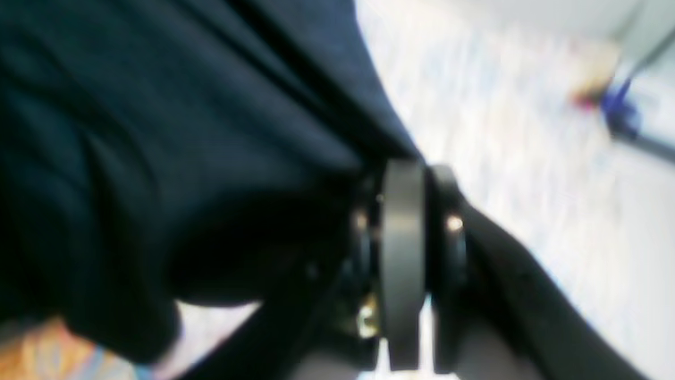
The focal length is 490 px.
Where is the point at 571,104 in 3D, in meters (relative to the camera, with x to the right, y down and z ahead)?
(0.292, -0.108, 0.583)

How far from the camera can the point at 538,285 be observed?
0.073 metres

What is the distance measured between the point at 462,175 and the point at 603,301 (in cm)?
18.2

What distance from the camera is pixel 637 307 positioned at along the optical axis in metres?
0.439

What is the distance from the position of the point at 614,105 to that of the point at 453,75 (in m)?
0.225

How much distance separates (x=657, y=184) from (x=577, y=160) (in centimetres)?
11.8

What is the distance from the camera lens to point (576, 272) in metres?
0.442

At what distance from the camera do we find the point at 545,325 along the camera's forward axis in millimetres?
65

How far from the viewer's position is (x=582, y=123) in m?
0.569

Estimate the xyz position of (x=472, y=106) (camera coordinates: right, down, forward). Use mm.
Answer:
(150, -92, 534)

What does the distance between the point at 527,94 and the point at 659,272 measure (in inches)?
9.91

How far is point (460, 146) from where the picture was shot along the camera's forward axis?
49.6cm

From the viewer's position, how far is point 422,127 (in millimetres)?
497

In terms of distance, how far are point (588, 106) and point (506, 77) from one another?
11.9 cm

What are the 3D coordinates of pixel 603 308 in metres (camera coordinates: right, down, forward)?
(0.253, 0.113, 0.427)

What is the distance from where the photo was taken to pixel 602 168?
0.535m

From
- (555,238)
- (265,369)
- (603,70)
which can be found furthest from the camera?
(603,70)

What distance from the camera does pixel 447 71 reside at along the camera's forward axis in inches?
21.87

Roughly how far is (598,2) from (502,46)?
0.130 metres

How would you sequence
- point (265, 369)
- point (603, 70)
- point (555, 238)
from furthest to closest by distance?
point (603, 70) → point (555, 238) → point (265, 369)

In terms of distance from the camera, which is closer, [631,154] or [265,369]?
[265,369]
